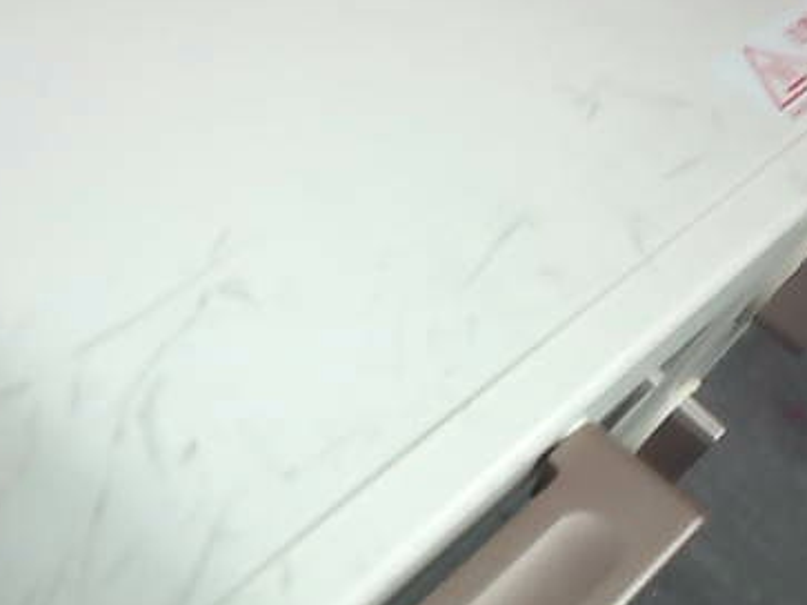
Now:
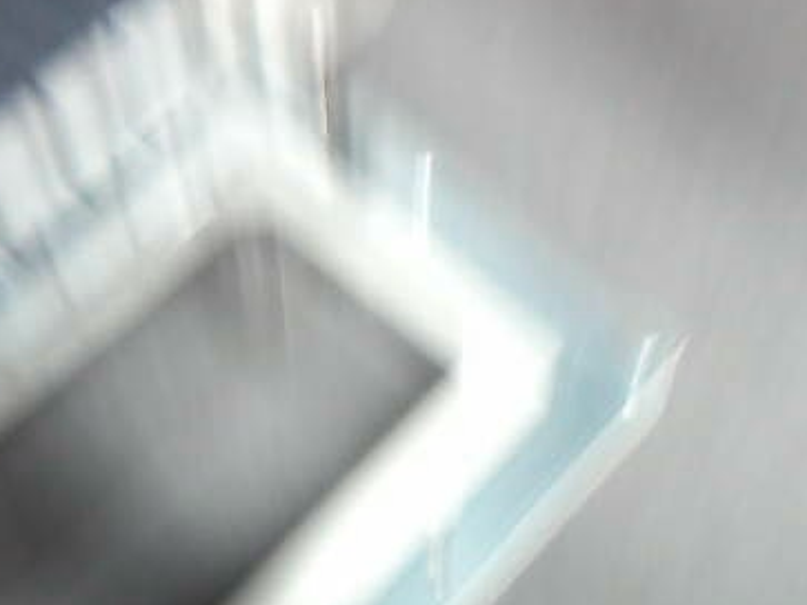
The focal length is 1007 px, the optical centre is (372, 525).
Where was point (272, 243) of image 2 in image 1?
out of view
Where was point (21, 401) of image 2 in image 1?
out of view
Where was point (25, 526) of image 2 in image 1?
out of view
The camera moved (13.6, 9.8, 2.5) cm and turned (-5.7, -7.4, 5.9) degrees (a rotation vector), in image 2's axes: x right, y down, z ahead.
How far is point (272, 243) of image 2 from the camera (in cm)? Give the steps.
Match in image 1: out of view, so can't triangulate
Estimated depth: about 33.0 cm
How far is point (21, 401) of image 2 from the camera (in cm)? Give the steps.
Match in image 1: out of view, so can't triangulate
Estimated depth: about 30.6 cm
